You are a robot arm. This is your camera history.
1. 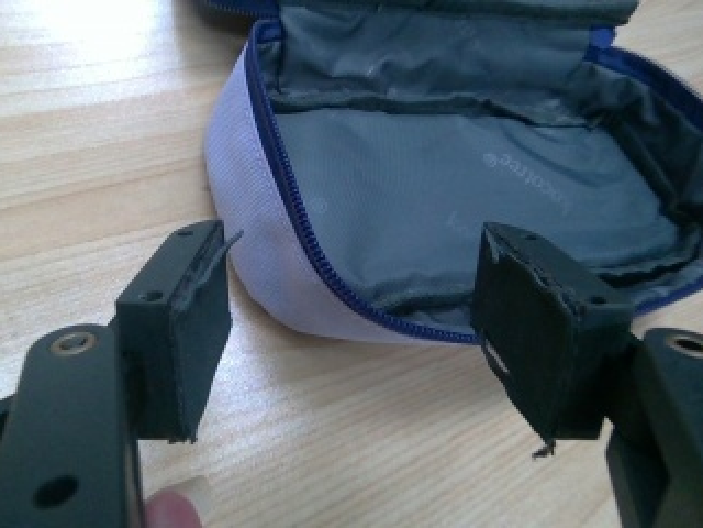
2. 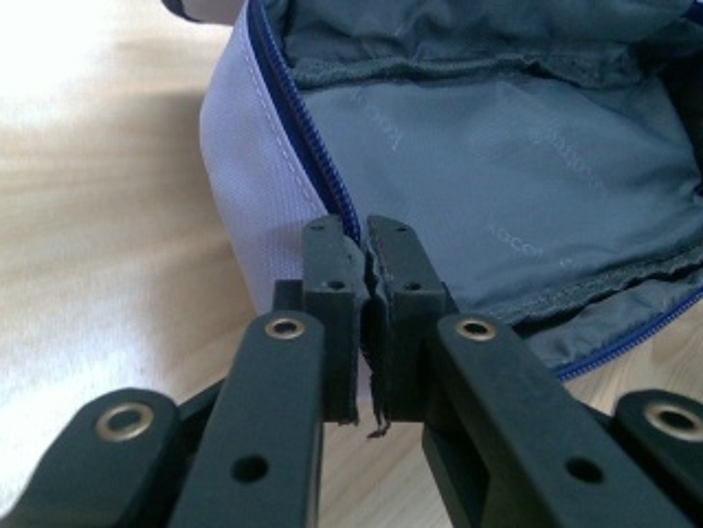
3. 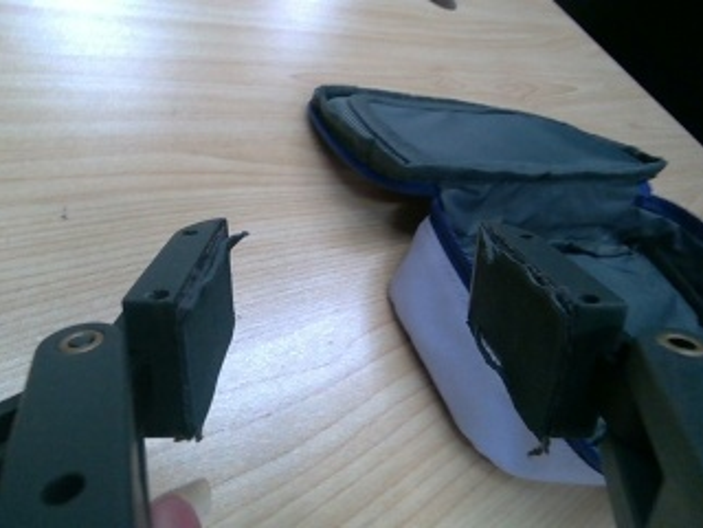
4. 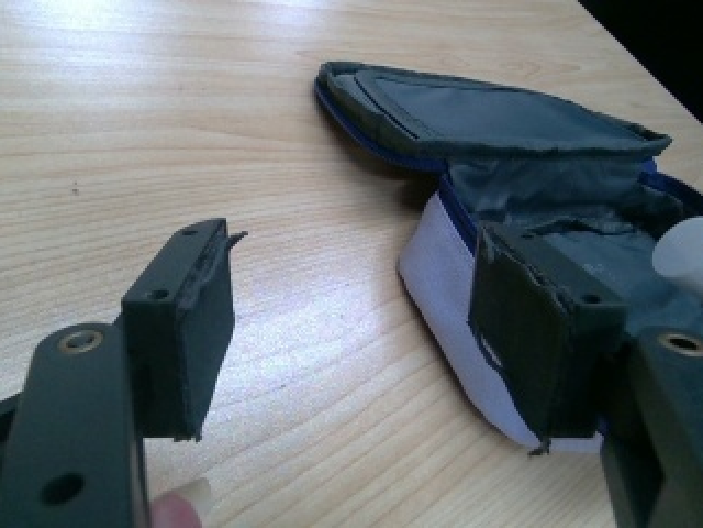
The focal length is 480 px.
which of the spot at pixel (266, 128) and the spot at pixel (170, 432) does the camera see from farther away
Probably the spot at pixel (266, 128).
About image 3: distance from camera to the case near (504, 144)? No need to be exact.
Roughly 0.28 m from the viewpoint.
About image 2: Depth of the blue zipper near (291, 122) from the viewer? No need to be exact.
I'd estimate 0.11 m.
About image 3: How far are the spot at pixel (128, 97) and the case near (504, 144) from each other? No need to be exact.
Estimated: 0.20 m.
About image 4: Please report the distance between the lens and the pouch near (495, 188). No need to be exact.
Maybe 0.25 m.
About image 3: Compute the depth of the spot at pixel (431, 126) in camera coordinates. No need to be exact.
Somewhere near 0.27 m.
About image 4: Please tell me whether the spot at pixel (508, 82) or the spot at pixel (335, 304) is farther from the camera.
The spot at pixel (508, 82).
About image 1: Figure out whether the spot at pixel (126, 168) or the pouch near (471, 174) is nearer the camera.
The spot at pixel (126, 168) is nearer the lens.
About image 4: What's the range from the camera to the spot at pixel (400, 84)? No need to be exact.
0.27 m, roughly.
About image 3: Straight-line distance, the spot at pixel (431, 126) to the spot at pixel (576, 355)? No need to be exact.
0.21 m or so.
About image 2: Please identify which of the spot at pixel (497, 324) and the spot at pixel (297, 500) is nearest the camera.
The spot at pixel (297, 500), I think.
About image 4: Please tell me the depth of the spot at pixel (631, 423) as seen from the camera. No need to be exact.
Approximately 0.07 m.
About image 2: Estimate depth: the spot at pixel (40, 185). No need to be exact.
Somewhere near 0.17 m.
